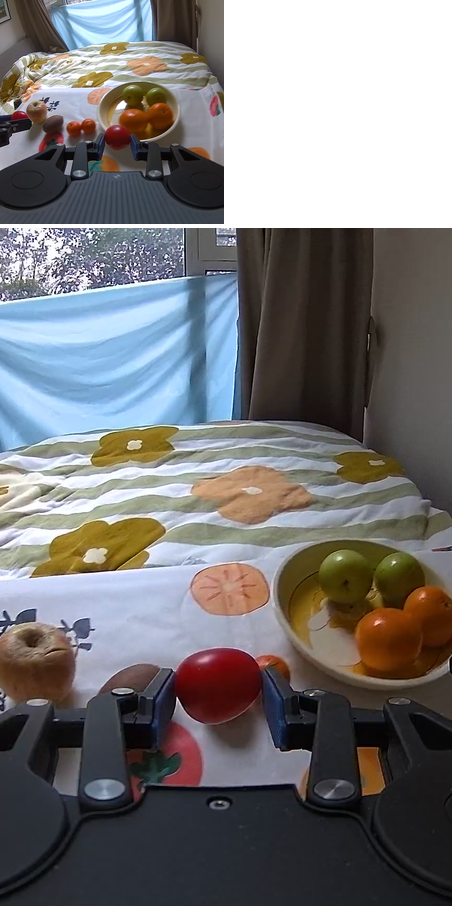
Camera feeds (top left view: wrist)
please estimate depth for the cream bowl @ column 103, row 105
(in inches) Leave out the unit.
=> 13.3
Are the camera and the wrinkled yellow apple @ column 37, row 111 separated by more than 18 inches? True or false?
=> false
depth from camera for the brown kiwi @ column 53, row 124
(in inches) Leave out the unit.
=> 12.6
